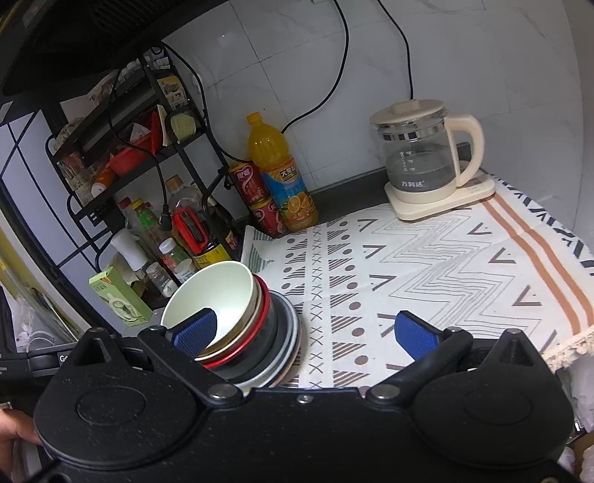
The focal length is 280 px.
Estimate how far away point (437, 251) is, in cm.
40.7
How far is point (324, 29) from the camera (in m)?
0.434
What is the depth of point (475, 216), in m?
0.430
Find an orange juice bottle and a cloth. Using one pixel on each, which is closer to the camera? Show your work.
Orange juice bottle: pixel (267, 143), depth ~ 51.3 cm
Cloth: pixel (492, 265), depth ~ 33.4 cm
Comparison: 33.4 < 51.3
Answer: cloth
